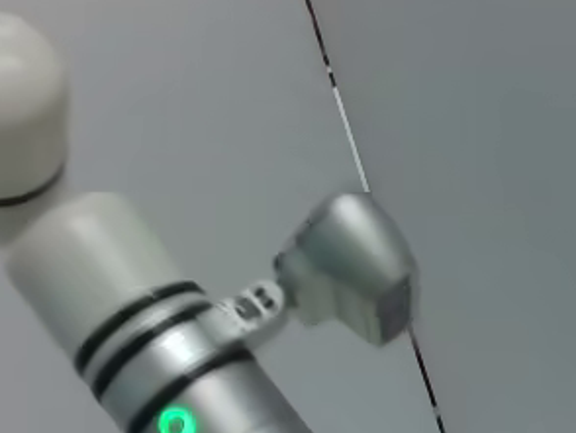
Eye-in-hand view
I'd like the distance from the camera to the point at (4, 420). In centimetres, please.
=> 89.8 cm
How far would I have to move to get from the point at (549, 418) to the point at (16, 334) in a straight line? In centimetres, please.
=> 40.2 cm
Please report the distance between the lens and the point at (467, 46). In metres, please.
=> 0.860 m
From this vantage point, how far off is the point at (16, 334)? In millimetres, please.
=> 911 mm
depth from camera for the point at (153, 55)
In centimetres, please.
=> 99.1 cm
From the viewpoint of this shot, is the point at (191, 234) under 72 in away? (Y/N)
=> Y
